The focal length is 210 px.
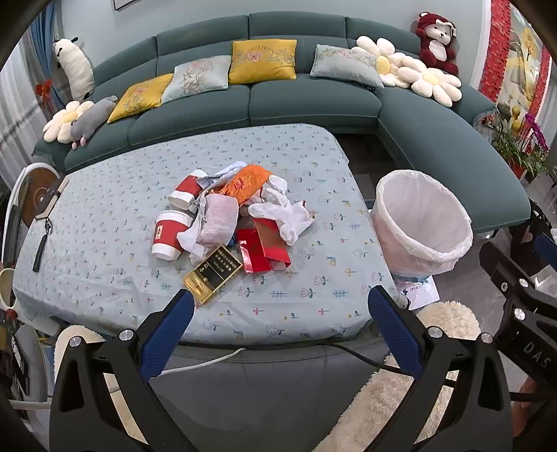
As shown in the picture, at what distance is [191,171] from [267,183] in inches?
10.78

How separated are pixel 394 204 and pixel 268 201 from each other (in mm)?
362

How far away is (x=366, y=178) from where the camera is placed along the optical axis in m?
1.11

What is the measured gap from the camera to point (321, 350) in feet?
0.84

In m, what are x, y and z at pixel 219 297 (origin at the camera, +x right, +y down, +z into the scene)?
(-0.095, 0.112, 0.317)

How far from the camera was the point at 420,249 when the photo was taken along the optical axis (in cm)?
31.1

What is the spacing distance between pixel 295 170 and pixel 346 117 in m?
0.71

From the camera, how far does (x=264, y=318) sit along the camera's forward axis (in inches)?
11.62

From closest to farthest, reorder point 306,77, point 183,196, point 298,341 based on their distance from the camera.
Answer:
1. point 298,341
2. point 183,196
3. point 306,77

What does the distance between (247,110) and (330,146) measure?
0.60 m

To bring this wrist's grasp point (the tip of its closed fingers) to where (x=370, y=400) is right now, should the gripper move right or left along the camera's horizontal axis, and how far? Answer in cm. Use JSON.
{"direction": "right", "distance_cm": 11.3}

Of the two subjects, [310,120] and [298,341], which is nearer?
[298,341]

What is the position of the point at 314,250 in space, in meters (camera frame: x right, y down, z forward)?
(0.059, 0.042, 0.361)

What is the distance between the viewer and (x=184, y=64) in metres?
1.04

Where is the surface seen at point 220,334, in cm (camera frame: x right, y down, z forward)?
(-8.9, 16.3, 28.3)

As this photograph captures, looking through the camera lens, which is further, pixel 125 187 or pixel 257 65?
pixel 257 65

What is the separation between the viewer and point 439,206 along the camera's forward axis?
444 mm

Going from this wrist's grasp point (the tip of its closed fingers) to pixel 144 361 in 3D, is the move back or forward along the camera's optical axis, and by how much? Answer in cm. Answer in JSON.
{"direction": "back", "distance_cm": 7.4}

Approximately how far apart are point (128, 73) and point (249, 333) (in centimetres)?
192.4

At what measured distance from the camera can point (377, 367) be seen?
22.9 cm

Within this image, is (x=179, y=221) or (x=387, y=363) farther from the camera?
(x=179, y=221)

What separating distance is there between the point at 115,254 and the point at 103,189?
30.4 cm

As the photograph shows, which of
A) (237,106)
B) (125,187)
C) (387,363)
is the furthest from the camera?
(237,106)

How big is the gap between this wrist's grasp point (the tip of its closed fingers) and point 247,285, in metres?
0.21

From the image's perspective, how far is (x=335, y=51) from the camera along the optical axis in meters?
0.96

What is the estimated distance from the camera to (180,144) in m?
0.60

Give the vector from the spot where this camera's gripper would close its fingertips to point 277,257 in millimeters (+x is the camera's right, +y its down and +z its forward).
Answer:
(-3, 12, 190)
